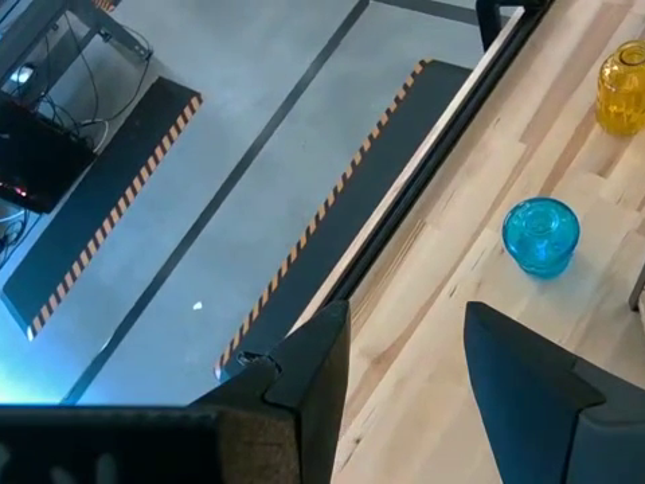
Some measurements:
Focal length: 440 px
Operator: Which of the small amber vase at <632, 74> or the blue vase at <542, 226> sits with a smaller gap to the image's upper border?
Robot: The small amber vase.
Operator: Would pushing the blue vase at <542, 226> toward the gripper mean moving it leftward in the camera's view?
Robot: Yes.
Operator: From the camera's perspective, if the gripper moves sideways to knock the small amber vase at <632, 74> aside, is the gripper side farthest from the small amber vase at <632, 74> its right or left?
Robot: Left.
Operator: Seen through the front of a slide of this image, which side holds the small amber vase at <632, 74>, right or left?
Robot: Right.
